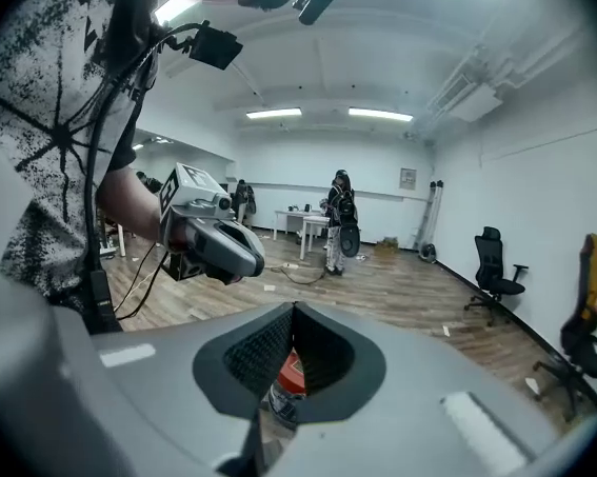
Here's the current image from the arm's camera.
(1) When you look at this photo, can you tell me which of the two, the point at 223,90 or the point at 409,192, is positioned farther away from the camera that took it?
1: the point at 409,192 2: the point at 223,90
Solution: 1
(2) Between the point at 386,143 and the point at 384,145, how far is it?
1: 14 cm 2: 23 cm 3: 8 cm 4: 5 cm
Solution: 3
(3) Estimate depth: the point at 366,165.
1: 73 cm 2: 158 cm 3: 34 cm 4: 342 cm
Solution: 4
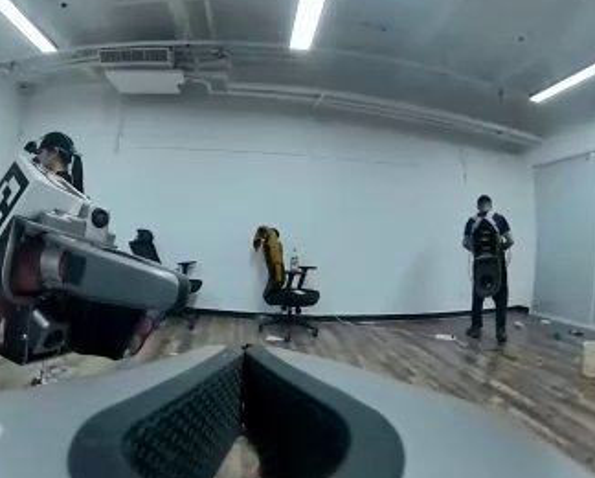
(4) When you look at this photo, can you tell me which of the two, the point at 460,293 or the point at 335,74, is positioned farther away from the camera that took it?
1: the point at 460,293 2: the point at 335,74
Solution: 1
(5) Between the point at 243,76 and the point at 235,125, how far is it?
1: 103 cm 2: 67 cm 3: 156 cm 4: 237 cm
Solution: 2
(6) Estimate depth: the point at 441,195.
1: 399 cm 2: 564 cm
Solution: 1
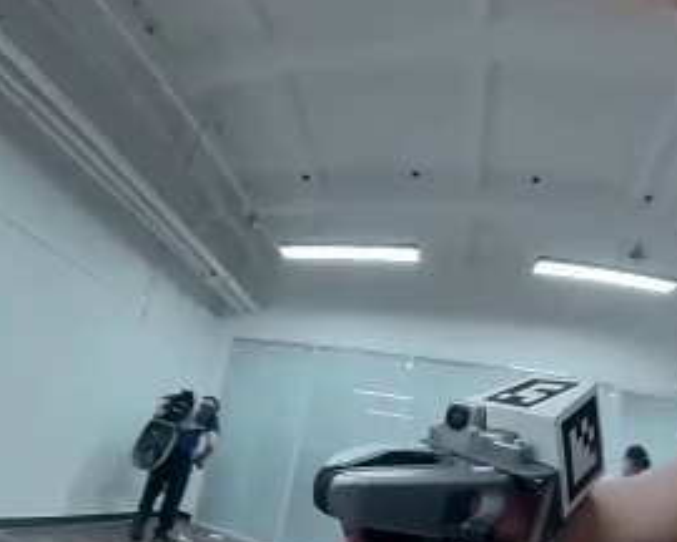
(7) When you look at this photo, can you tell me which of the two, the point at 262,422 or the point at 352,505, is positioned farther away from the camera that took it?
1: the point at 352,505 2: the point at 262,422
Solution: 2
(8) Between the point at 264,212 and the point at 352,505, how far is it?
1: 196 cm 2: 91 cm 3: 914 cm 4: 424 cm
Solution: 4
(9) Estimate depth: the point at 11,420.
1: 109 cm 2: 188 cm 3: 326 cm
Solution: 2
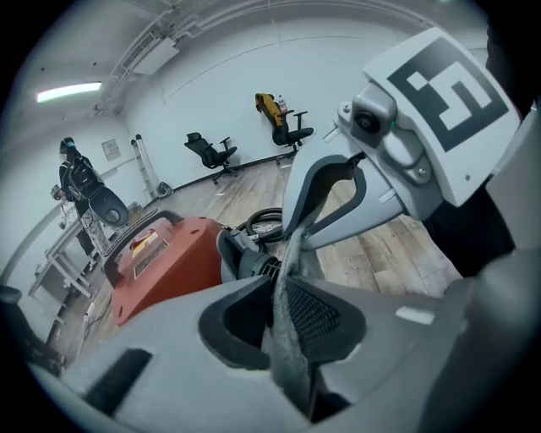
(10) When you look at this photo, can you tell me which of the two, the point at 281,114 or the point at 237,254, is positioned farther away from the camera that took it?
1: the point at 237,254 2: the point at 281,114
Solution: 2
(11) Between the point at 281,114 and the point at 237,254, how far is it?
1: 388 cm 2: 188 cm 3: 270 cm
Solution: 2
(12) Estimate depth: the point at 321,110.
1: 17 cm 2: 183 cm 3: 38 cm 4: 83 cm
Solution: 2
